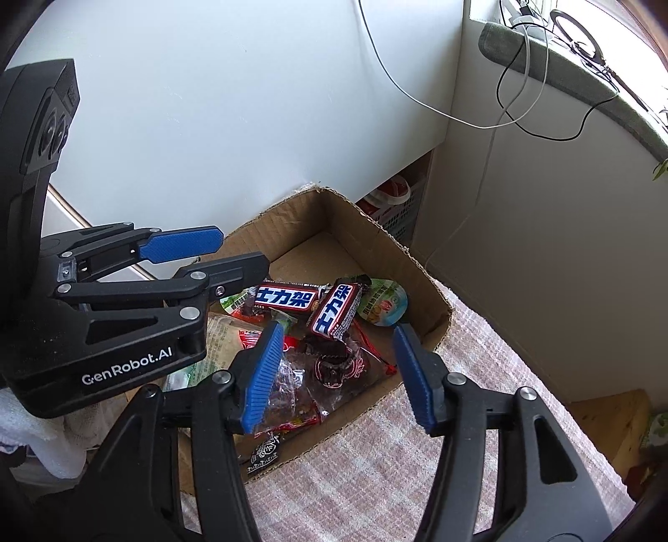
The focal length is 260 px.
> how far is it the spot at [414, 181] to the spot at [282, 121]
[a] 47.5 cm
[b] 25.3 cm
[a] 47.5 cm
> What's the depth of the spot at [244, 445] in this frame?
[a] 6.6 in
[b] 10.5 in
[a] 6.6 in
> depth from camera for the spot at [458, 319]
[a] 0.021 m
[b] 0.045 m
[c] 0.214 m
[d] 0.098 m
[c] 0.214 m
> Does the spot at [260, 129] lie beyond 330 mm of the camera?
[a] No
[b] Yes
[a] No
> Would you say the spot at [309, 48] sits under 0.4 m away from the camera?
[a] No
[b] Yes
[b] Yes
